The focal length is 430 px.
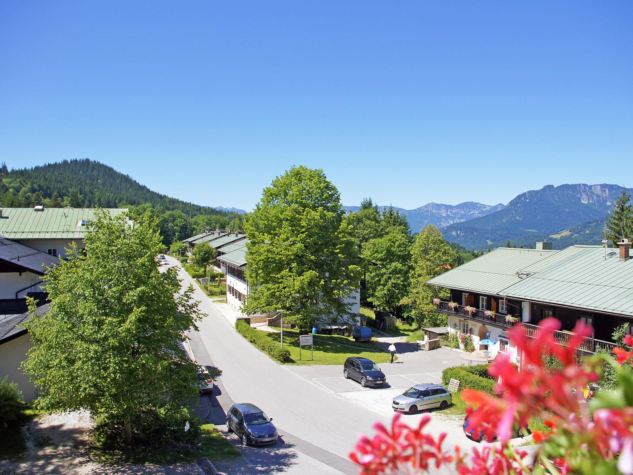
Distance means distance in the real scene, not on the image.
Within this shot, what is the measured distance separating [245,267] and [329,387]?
21061mm

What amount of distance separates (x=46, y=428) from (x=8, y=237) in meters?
30.1

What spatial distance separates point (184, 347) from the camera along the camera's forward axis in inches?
1355

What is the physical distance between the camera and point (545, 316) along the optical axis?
2775cm

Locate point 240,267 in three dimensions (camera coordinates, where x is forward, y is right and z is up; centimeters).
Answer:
(4709, -821, -331)

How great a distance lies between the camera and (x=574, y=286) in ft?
86.5

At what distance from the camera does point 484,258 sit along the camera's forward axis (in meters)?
40.2

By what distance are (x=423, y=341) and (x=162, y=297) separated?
33.2 m

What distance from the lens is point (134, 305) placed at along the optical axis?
14609 millimetres

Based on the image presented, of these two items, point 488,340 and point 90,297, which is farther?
point 488,340

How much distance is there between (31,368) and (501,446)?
16016mm

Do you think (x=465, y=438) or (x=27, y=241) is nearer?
(x=465, y=438)

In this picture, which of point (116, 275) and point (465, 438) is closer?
point (116, 275)

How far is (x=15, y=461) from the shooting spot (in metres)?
14.3

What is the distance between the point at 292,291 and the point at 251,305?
4.38m

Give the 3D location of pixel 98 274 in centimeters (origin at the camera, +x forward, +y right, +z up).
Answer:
(1460, -734, -125)

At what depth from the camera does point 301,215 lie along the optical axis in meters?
36.5

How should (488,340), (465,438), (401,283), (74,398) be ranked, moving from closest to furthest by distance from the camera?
(74,398) < (465,438) < (488,340) < (401,283)

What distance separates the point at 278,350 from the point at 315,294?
6395 millimetres

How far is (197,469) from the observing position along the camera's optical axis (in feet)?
49.7

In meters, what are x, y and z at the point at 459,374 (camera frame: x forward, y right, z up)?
(25.67, 8.44, -8.08)

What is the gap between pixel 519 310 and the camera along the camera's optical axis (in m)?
30.3

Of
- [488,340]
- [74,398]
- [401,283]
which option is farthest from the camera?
[401,283]
